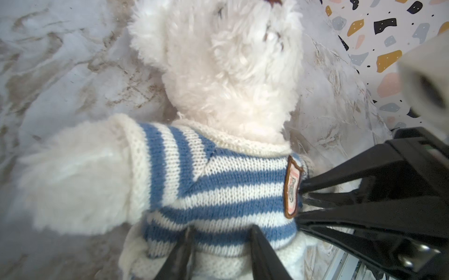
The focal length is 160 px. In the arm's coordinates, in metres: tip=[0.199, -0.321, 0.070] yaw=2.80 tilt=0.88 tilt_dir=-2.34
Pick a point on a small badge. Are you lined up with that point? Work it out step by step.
Small badge: at (295, 171)
Spot straight below the gripper: (220, 238)
Error right in the image: about 0.049 m
Error up in the image: about 0.038 m
Image right, in the arm's axes = (cos(yaw), sin(yaw)) = (cos(2.80), sin(2.80)) = (-0.942, 0.335)
Image up, in the arm's axes = (-sin(yaw), cos(yaw)) = (-0.335, -0.942)
Move = error right * image right + error up * image up = 0.049 * (-0.942, 0.335) + 0.038 * (-0.335, -0.942) = (-0.059, -0.019) m
New position = tip + move = (0.199, -0.321) + (-0.059, -0.019) = (0.140, -0.340) m
Distance to move = sqrt((-0.059)^2 + (-0.019)^2) = 0.062 m
Lined up (within 0.02 m)? 0.062 >= 0.02, so no
